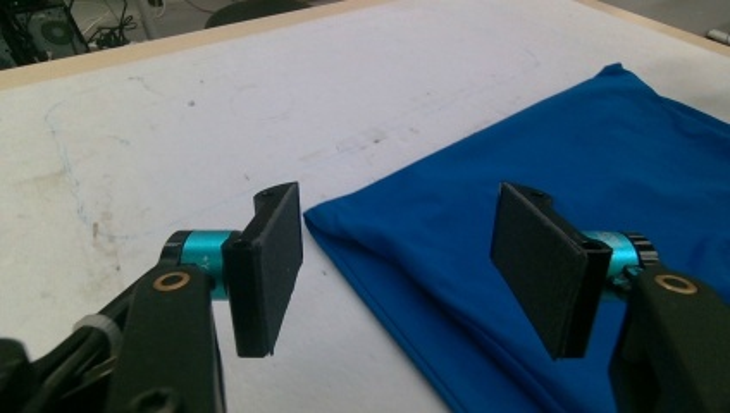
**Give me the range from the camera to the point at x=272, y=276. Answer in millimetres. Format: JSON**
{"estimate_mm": 84}

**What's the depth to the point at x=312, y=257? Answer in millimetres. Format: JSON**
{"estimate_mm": 202}

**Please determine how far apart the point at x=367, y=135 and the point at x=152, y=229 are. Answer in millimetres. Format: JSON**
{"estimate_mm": 154}

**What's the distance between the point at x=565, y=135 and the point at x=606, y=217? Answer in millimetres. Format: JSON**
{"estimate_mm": 81}

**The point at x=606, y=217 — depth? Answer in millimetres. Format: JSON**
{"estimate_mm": 232}

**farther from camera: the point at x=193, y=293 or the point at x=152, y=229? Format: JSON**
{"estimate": "point at x=152, y=229"}

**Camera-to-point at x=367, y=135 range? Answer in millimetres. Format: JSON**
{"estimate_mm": 278}

